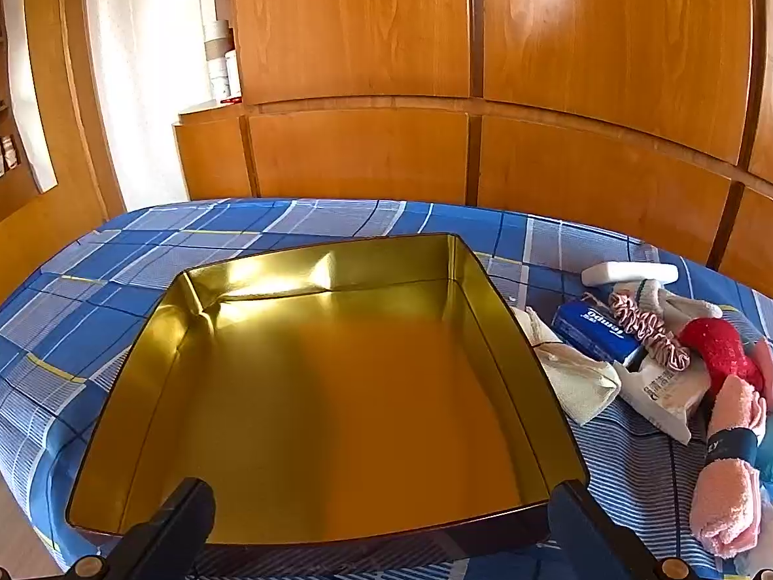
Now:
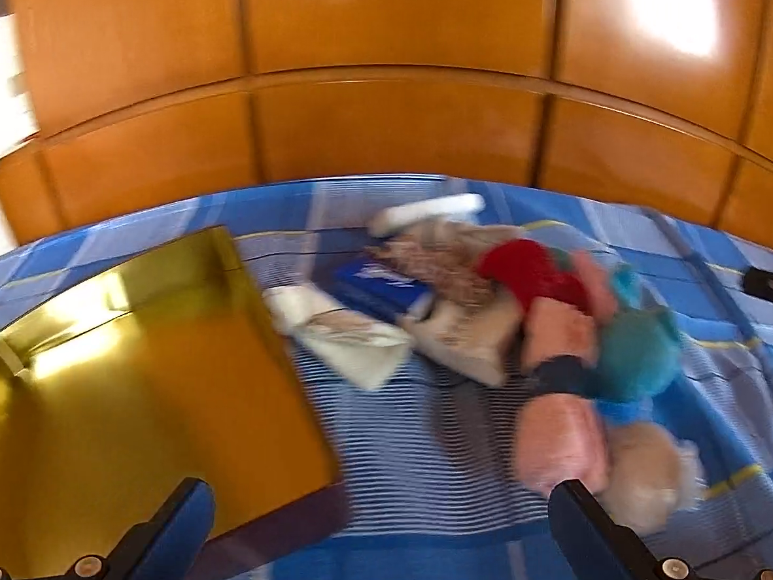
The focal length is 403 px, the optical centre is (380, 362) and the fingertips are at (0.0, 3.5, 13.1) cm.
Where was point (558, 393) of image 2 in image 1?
[738, 459]
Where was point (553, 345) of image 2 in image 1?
[736, 418]
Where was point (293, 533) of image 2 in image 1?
[504, 536]
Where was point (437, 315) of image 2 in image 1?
[642, 370]
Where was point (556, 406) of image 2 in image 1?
[736, 469]
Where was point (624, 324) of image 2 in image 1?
out of view
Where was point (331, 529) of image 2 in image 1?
[537, 539]
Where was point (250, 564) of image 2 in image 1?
[450, 556]
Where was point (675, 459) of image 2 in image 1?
out of view
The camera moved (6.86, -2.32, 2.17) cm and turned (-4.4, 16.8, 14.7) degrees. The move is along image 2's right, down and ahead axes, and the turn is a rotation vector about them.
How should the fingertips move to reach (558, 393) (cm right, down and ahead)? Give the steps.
Same point in image 1: (738, 459)
Lens distortion: large, but it has little effect on this depth
Corrected for the turn = (738, 459) rotated by (4.4, -16.8, -14.7) degrees = (572, 350)
Disparity in y = 350 - 393 = -43 px
Pixels from centre = 350 - 362 = -12 px
Depth = (focal length · move down - pixels from centre · move ahead) / disparity = (403 · (-2.32) - (-12) · 2.17) / (-43) = (-934.96 - (-26.04)) / (-43) = -908.92 / (-43) = 21.1 cm
Right of the camera ≈ 10.0 cm
Down from the camera ≈ 1.7 cm
From the fingertips = (right, down, depth) - fingertips = (10.0, 1.7, 21.1) - (0.0, 3.5, 13.1) = (10.0, -1.8, 8.0) cm
Between the fingers? no
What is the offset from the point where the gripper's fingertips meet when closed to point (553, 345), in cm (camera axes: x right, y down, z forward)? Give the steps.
Same point in image 1: (736, 418)
Lens distortion: too large to triangulate
Depth ≈ 23.0 cm
Right of the camera ≈ 10.5 cm
Down from the camera ≈ -1.0 cm
From the fingertips = (right, down, depth) - fingertips = (10.5, -1.0, 23.0) - (0.0, 3.5, 13.1) = (10.5, -4.5, 9.9) cm
Between the fingers? no
